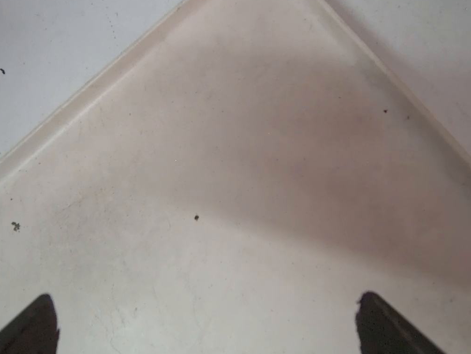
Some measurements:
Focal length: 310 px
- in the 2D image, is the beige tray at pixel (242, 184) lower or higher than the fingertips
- higher
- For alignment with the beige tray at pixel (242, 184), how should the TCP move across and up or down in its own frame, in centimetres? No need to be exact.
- right by 3 centimetres, down by 2 centimetres
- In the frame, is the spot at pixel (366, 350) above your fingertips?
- no
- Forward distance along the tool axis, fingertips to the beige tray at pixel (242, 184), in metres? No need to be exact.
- 0.09 metres
